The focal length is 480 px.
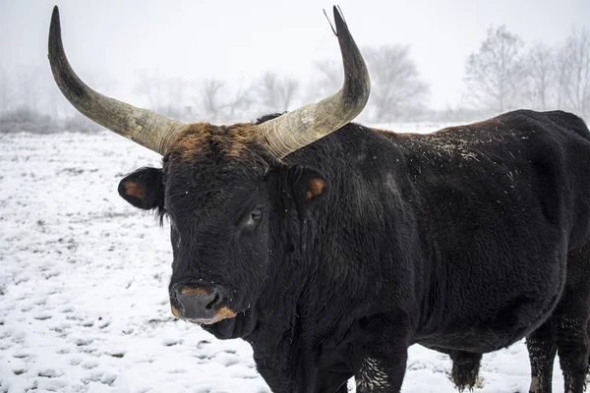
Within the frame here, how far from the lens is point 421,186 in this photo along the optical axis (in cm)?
409

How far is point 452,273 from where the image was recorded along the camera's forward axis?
3992 millimetres

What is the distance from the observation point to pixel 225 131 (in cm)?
347

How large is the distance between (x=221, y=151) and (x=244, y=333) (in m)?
1.30

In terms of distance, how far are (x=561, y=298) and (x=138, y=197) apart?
14.1 feet

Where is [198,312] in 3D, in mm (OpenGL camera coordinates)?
(-561, -674, -2770)

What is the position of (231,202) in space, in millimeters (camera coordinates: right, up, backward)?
(-401, -40, -3023)

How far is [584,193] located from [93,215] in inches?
476

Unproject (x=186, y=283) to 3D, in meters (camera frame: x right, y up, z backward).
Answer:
(-0.64, -0.51, -2.82)

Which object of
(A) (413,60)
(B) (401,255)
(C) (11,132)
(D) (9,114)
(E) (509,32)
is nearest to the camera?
(B) (401,255)

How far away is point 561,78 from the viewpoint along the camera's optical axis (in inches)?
1975

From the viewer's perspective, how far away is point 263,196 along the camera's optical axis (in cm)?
326

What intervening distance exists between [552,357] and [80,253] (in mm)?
8838

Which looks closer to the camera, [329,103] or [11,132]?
[329,103]

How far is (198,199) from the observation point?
303cm

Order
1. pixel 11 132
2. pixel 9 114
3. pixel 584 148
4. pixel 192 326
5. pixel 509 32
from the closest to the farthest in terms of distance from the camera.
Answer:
1. pixel 584 148
2. pixel 192 326
3. pixel 11 132
4. pixel 9 114
5. pixel 509 32

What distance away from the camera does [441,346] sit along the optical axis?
4.50 m

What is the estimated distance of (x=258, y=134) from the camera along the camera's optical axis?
3.43 meters

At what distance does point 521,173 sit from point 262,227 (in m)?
2.82

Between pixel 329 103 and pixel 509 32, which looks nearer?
pixel 329 103

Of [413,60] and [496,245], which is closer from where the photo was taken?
[496,245]

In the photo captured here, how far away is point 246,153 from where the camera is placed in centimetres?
326

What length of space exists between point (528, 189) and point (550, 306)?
1137 millimetres
